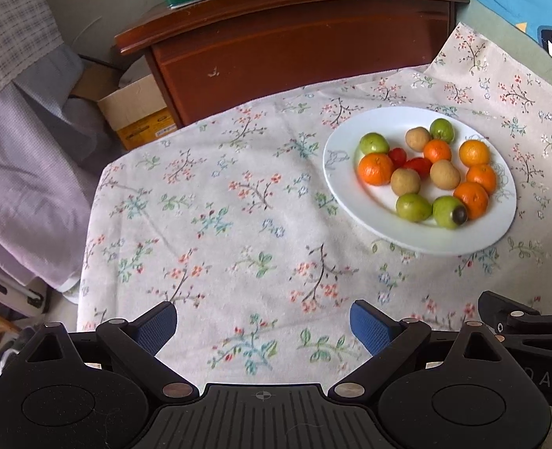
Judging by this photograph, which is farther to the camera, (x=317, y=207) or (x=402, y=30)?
(x=402, y=30)

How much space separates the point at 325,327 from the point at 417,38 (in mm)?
417

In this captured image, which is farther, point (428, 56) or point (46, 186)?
point (46, 186)

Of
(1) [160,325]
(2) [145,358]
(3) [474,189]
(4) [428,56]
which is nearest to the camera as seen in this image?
(2) [145,358]

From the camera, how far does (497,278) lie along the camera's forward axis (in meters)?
0.188

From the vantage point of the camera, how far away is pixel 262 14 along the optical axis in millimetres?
282

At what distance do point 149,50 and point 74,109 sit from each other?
21.6cm

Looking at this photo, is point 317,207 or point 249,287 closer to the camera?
point 249,287

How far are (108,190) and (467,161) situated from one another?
417mm

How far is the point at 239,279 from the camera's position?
23.4cm

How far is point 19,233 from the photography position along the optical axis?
0.393 metres

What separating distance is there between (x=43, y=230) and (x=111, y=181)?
0.820ft

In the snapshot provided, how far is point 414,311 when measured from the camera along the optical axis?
0.627 feet

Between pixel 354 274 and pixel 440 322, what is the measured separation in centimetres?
7.7

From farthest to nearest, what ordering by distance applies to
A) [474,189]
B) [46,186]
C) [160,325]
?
1. [46,186]
2. [474,189]
3. [160,325]

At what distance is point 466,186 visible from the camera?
8.27 inches

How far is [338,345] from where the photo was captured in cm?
18.7

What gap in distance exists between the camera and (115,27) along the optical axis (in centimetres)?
52.6

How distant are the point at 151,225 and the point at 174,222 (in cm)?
2.9

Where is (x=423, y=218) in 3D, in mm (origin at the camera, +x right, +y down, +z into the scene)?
(120, -6, 218)

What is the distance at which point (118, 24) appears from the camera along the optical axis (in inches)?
20.59

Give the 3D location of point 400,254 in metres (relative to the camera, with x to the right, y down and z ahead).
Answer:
(0.100, 0.023, 0.219)

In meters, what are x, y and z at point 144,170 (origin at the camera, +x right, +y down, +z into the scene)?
(-0.168, -0.070, 0.347)
